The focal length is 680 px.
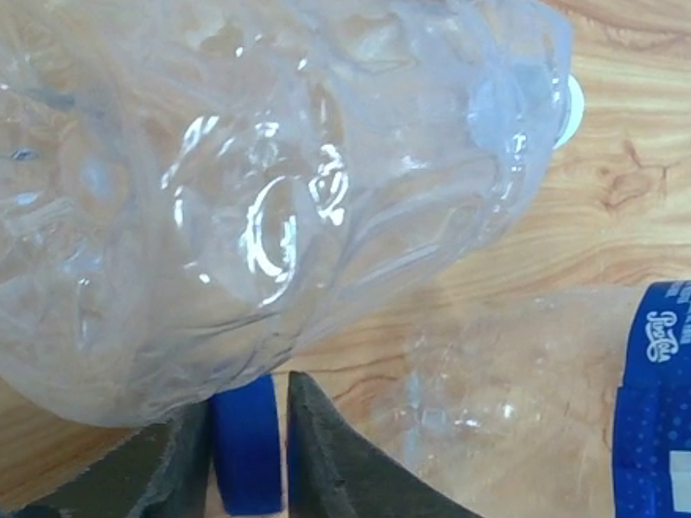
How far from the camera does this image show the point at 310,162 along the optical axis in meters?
0.098

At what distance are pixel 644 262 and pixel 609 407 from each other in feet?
0.708

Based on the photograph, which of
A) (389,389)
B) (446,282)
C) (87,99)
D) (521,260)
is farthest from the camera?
(521,260)

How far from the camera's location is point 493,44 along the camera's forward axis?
143 mm

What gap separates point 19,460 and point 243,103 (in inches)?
3.10

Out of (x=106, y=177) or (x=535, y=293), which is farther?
(x=535, y=293)

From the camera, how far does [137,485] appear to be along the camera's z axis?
81 mm

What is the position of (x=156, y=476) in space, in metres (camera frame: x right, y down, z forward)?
(-0.025, 0.028, 0.085)

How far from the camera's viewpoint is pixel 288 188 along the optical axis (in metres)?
0.096

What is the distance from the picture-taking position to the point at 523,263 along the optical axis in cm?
26.2

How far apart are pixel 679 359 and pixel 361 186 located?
8.2 cm

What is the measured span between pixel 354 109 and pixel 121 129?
39 mm

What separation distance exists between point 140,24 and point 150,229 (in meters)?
0.026

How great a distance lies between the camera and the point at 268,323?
3.87 inches

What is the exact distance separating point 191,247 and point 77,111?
23mm

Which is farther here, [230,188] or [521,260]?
[521,260]

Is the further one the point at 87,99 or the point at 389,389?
the point at 389,389

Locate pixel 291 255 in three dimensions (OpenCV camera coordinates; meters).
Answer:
(-0.008, 0.000, 0.098)

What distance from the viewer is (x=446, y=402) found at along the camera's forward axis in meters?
0.212

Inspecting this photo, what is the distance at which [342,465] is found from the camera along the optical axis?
0.093 metres

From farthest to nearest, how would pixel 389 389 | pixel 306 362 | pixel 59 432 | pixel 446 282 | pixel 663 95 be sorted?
pixel 663 95 > pixel 446 282 > pixel 389 389 > pixel 306 362 > pixel 59 432

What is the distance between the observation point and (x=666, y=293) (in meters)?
0.163

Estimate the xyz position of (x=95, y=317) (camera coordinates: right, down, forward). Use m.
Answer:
(-0.034, 0.008, 0.089)
